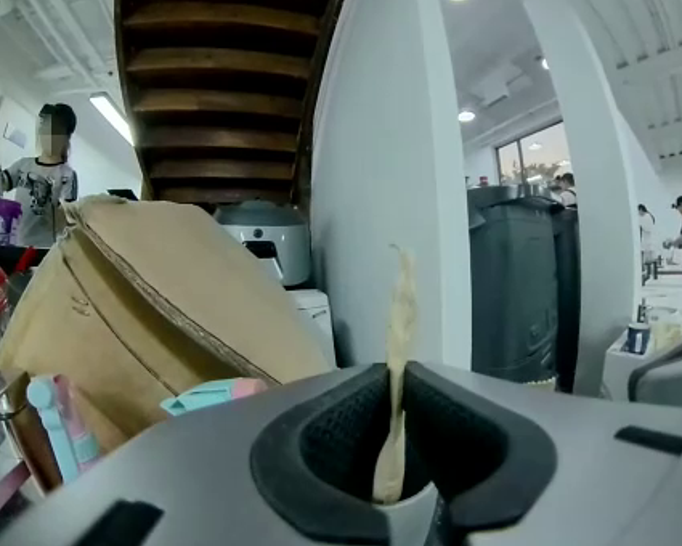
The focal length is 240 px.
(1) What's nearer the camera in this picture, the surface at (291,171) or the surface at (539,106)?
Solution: Closer: the surface at (291,171)
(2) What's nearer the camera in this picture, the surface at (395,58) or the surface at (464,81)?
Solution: Closer: the surface at (395,58)
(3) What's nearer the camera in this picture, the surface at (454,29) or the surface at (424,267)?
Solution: Closer: the surface at (424,267)
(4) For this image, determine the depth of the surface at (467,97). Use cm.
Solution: Estimated at 429 cm.
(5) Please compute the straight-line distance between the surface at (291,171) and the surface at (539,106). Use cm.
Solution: Around 544 cm.
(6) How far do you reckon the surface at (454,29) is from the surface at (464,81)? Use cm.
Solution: Approximately 142 cm.
